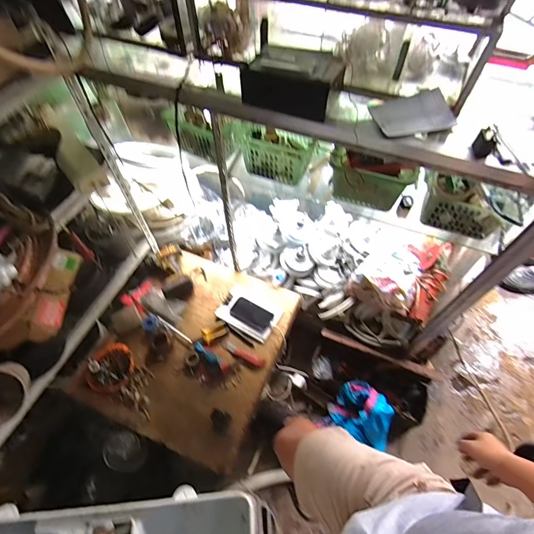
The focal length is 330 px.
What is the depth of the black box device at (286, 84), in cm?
66.5
